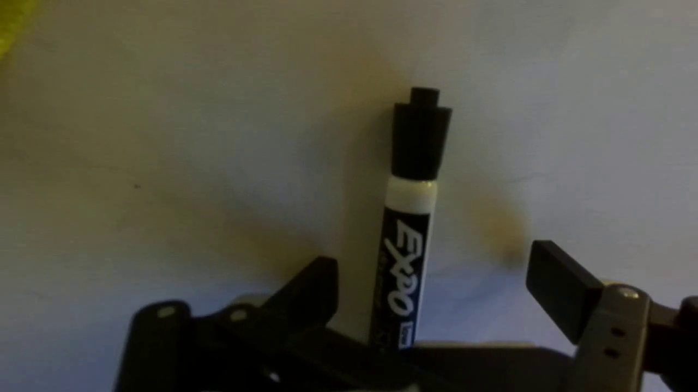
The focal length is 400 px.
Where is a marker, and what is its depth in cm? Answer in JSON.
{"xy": [420, 118], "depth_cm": 11.8}
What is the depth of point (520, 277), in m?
0.168
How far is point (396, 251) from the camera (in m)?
0.129
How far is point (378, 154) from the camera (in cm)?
13.9
